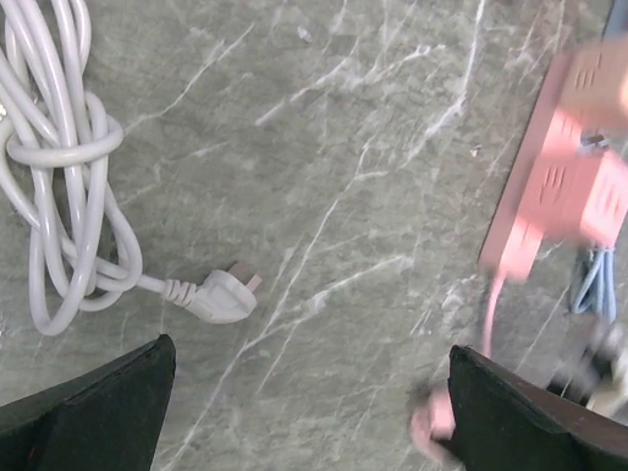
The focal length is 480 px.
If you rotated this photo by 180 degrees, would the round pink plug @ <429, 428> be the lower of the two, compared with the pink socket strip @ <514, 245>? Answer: no
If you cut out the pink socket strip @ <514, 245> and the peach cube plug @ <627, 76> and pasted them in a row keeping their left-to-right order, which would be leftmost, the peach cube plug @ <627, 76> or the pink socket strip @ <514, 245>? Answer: the pink socket strip
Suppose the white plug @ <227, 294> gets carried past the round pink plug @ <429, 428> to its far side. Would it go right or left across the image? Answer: right
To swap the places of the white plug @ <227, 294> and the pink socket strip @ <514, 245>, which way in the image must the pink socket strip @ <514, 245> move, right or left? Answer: left
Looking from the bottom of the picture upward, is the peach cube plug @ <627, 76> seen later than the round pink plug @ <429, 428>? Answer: yes
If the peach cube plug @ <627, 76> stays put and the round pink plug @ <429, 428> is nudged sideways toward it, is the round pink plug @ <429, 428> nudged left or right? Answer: right
